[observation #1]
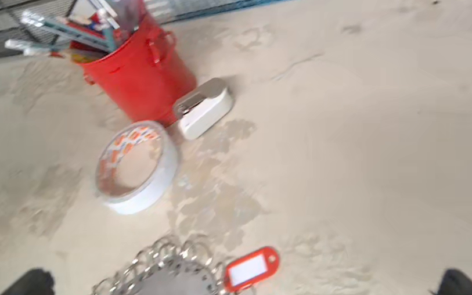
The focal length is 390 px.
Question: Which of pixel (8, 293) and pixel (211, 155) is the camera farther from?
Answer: pixel (211, 155)

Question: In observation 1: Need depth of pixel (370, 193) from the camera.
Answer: 0.329 meters

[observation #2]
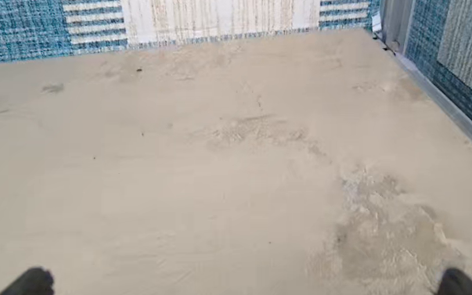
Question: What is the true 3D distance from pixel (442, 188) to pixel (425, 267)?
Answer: 0.071 meters

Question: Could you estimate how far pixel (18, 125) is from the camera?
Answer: 0.367 meters

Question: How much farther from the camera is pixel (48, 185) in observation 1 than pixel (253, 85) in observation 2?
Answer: 0.089 meters

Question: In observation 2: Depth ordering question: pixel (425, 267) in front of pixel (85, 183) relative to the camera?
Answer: yes

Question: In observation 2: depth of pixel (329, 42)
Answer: 0.471 meters

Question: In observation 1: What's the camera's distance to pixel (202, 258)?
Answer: 0.363 meters

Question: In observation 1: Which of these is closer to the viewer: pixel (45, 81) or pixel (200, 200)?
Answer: pixel (200, 200)

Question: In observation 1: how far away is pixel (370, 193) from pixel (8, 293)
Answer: 0.286 meters

